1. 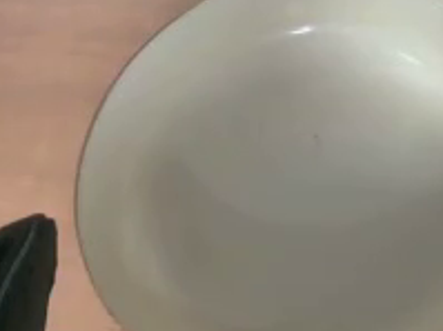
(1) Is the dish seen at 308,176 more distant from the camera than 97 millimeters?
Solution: yes
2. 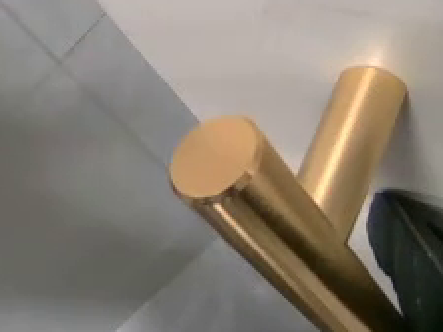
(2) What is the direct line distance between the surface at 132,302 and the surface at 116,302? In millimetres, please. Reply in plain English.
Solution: It comes to 26 millimeters.
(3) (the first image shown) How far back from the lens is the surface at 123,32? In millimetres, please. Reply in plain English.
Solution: Somewhere near 291 millimeters.
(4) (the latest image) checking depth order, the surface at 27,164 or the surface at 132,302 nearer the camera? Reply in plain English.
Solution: The surface at 27,164 is the nearer one.
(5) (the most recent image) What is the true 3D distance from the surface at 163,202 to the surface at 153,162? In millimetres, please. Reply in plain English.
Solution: The distance is about 71 millimeters.
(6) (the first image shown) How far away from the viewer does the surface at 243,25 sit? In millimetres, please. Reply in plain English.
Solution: It's 262 millimeters away.
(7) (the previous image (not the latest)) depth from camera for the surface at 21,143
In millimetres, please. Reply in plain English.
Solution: Around 278 millimeters.
